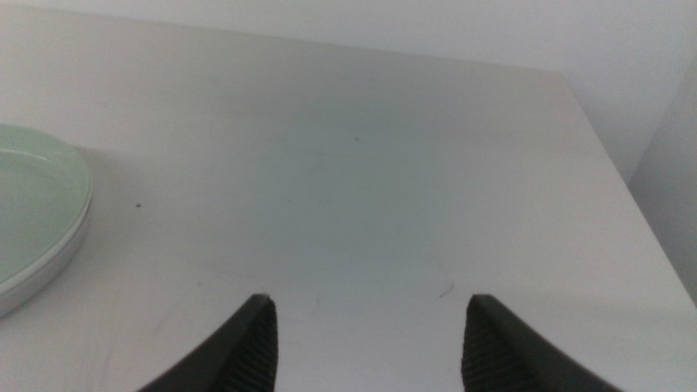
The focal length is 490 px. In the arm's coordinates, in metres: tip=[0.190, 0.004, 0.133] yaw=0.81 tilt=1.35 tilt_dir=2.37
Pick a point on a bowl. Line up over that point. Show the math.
Bowl: pixel (33, 207)
Where the gripper would land: below the picture
Error right in the picture: about -0.202 m
Error up in the picture: about 0.176 m
Picture right, in the arm's axes = (cos(yaw), sin(yaw)) = (cos(0.81), sin(0.81)) = (0.689, 0.724)
Picture up, in the arm's axes = (-sin(yaw), cos(yaw)) = (-0.724, 0.689)
Move = error right * picture right + error up * picture up = -0.202 * (0.689, 0.724) + 0.176 * (-0.724, 0.689) = (-0.267, -0.025) m
Goal = tip + move = (0.190, 0.004) + (-0.267, -0.025) = (-0.077, -0.021) m
Length of the move = sqrt((-0.267)^2 + (-0.025)^2) = 0.268 m
Lined up already (within 0.02 m)? 0.268 >= 0.02, so no
